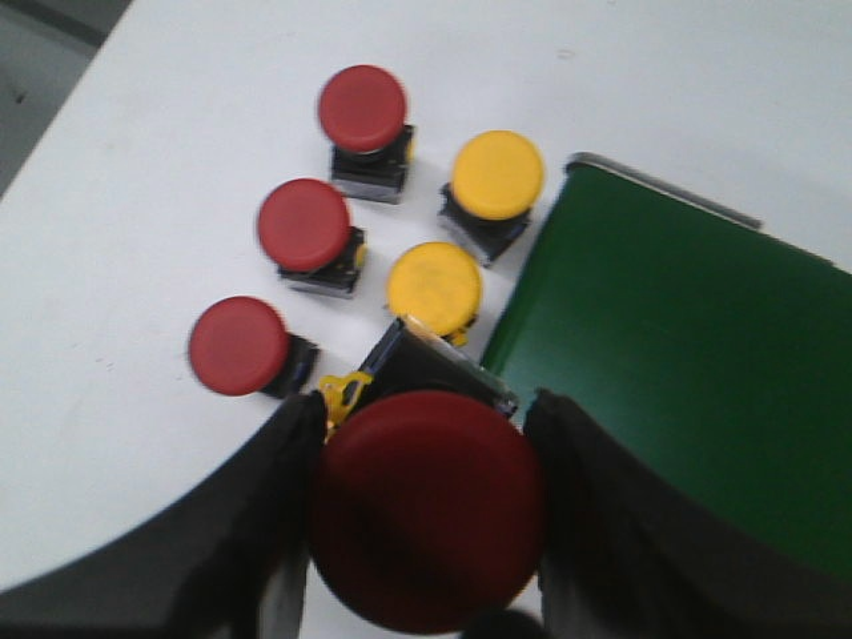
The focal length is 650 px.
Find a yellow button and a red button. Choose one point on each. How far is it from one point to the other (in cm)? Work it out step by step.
Yellow button: at (498, 172), depth ≈ 26.6 cm
Red button: at (241, 338), depth ≈ 25.2 cm
Gap in the image plane ≈ 12.0 cm
Depth gap = 26.6 − 25.2 = 1.4 cm
Distance = √(gap in the image plane² + depth gap²) = √(12.0² + 1.4²) = 12.1 cm
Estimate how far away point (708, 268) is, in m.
0.264
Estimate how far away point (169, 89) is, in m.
0.356
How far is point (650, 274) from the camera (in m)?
0.263
